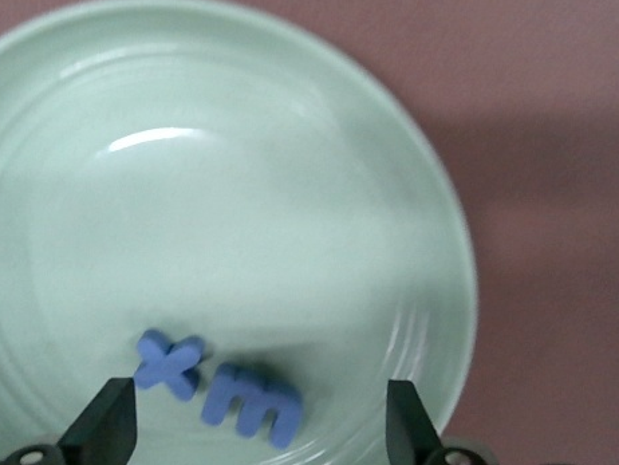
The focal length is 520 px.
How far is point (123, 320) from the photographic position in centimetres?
19.7

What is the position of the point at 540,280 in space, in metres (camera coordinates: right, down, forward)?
(0.083, 0.017, 0.190)

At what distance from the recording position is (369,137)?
16.5cm

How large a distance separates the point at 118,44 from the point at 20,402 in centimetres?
14.5

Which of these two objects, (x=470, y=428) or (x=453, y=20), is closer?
(x=453, y=20)

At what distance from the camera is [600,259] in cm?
18.7

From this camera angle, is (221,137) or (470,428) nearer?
(221,137)

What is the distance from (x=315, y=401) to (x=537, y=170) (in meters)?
0.117

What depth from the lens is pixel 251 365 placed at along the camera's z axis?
199mm

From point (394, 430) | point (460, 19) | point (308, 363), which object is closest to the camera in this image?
point (394, 430)

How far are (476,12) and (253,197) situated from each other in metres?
0.096

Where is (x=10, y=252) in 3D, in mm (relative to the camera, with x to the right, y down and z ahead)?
(-113, 8, 191)

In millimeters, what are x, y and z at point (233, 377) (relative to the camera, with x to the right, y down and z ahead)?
(-29, 54, 195)

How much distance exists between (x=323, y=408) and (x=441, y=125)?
11.3cm

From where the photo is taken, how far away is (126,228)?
188 millimetres

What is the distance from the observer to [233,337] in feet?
0.644

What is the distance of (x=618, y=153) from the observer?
17.7cm

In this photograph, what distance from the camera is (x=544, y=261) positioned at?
7.41 inches

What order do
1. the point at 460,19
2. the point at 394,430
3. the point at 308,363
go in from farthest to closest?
the point at 308,363 > the point at 460,19 > the point at 394,430

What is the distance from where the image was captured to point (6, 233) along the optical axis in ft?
0.620

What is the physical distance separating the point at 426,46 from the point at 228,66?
0.066m

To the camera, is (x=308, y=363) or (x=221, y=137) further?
(x=308, y=363)

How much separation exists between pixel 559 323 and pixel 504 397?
35 mm
